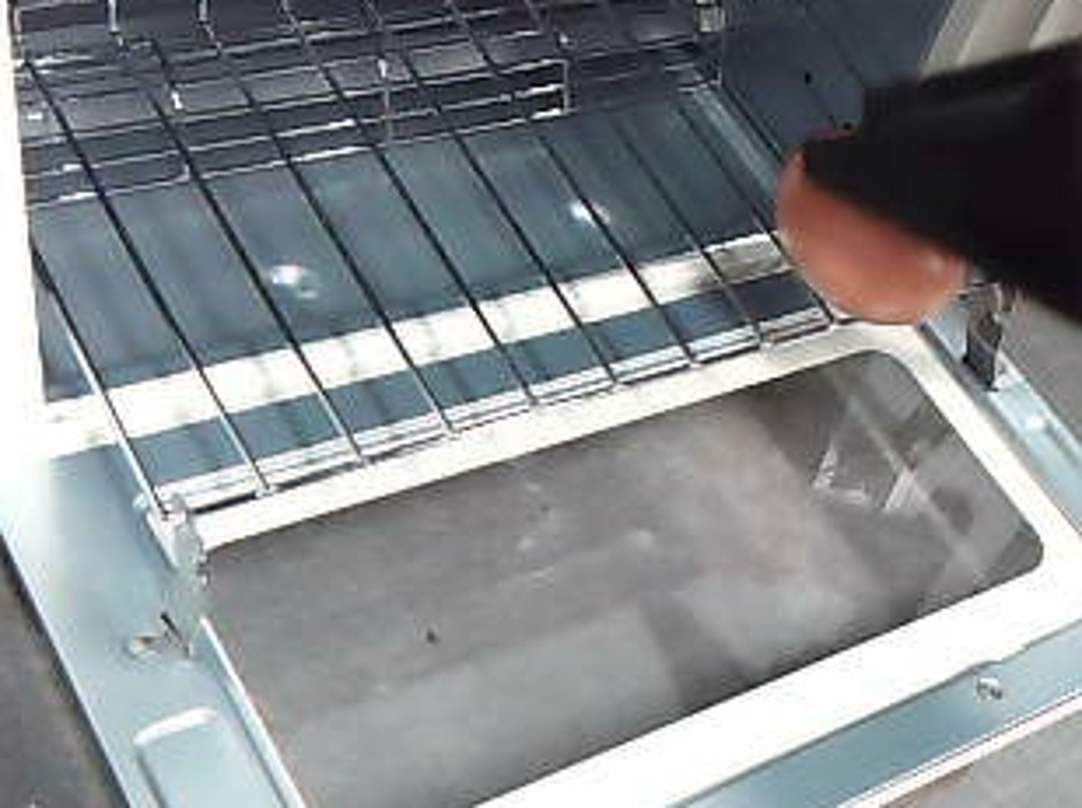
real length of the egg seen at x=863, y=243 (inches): 1.9
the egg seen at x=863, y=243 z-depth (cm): 38.7
